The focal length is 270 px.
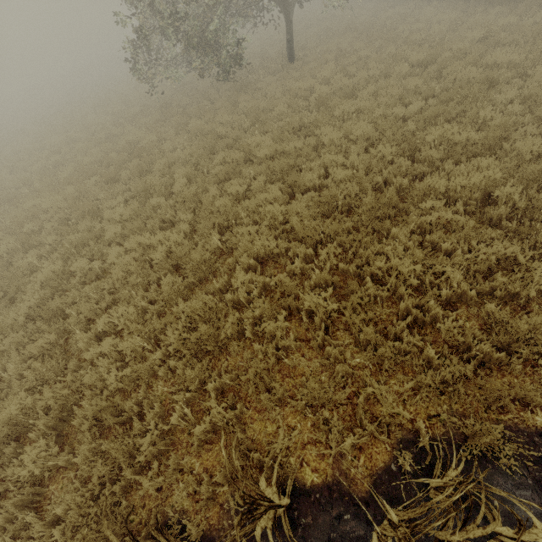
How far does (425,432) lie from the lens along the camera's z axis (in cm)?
319

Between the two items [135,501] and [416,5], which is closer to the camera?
[135,501]

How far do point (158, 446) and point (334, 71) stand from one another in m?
15.3

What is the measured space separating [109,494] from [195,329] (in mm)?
2395

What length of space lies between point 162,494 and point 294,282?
11.5 ft

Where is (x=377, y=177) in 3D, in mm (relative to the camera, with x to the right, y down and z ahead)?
(2440, -2149, 6223)

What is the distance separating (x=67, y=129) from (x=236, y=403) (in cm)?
2326

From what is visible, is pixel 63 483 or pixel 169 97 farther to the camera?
pixel 169 97

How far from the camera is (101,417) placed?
4.35 m

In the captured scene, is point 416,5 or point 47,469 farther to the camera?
point 416,5

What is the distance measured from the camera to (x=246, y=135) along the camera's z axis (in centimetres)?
959

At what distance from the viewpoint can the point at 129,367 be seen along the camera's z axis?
4.42 m

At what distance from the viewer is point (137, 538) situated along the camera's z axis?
3.21 meters

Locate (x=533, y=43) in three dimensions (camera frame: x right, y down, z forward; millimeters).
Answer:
(8251, -7158, 8531)

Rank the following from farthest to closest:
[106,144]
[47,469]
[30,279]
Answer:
[106,144] → [30,279] → [47,469]

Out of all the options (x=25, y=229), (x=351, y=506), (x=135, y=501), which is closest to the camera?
(x=351, y=506)

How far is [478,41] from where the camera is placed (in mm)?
10484

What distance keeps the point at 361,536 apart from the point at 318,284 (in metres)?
3.18

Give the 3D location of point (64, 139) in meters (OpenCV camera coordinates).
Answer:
(-13.27, -8.47, 17.44)

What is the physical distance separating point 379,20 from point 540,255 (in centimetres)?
1919

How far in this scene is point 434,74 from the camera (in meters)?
9.41

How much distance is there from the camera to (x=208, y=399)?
410 centimetres

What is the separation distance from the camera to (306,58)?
1493 centimetres
